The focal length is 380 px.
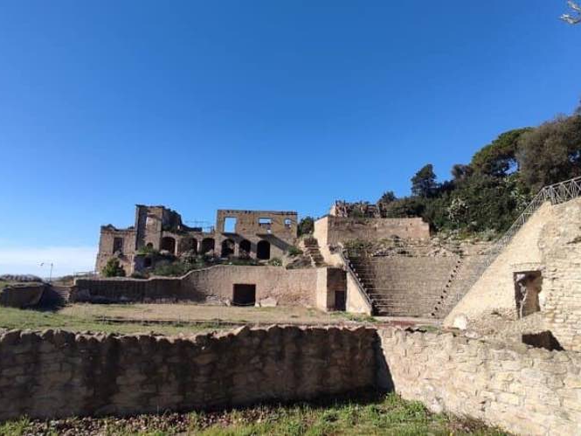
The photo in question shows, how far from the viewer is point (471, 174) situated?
4683cm

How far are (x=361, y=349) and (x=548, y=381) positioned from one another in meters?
2.88

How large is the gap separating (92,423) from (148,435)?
83 centimetres

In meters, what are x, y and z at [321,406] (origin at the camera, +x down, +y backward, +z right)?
(2.84, -5.76, 0.46)

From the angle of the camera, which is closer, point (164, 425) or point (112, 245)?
point (164, 425)

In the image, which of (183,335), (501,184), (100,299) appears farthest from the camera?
(501,184)

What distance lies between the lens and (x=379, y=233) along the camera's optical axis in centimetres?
3301

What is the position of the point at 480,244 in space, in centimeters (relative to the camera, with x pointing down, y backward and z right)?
(180, -2622, 1302)

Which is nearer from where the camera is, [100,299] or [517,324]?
[517,324]

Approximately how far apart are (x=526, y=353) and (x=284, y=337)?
3300 millimetres

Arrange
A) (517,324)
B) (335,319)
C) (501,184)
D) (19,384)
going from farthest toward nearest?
(501,184) → (335,319) → (517,324) → (19,384)

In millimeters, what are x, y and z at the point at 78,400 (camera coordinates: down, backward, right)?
(2279, -4821, -2647)

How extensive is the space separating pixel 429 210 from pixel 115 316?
3117 cm

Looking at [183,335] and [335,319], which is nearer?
[183,335]

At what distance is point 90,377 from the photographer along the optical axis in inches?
193

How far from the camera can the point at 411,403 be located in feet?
19.1

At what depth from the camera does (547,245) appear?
9.92 m

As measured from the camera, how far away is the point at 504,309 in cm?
1309

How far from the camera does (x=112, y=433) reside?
4.56 m

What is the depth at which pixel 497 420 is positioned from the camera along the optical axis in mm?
4851

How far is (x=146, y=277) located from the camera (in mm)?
30466

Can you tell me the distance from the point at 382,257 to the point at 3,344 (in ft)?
73.1

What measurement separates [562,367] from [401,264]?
1919 cm
